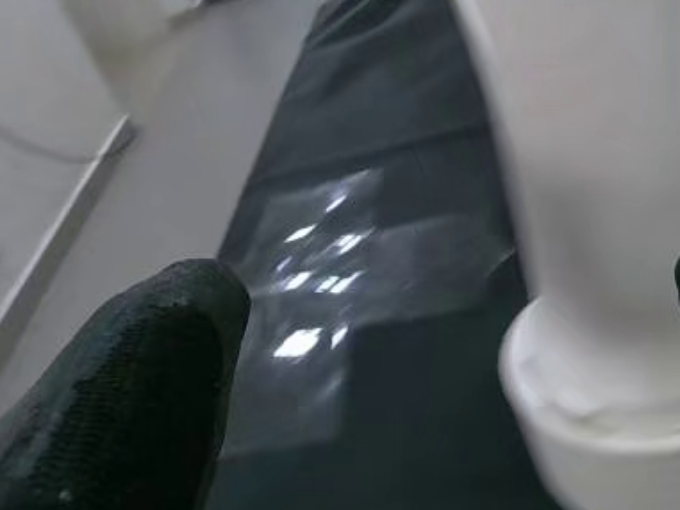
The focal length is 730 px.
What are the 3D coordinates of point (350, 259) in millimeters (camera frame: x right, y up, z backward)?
(5, -2, -318)

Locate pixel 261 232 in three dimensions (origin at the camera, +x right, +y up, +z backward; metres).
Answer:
(-0.038, 0.011, -0.362)

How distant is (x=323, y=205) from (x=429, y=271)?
8.9 centimetres

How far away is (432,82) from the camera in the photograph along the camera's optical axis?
1.403 ft

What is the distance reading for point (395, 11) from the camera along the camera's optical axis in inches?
21.09

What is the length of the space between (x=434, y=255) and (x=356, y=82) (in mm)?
199

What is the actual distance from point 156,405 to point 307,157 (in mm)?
337

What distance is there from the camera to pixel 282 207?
373mm

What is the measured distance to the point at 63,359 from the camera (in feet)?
0.26

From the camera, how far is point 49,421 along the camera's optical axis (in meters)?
0.07

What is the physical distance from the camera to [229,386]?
3.67 inches

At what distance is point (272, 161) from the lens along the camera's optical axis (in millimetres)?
414

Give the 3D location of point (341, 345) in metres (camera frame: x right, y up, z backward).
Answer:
(0.001, -0.034, -0.274)

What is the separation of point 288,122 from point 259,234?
111 mm

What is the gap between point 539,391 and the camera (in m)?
0.18

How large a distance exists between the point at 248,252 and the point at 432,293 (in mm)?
108

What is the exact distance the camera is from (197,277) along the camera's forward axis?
93 millimetres

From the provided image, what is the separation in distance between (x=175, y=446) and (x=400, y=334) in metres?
0.20
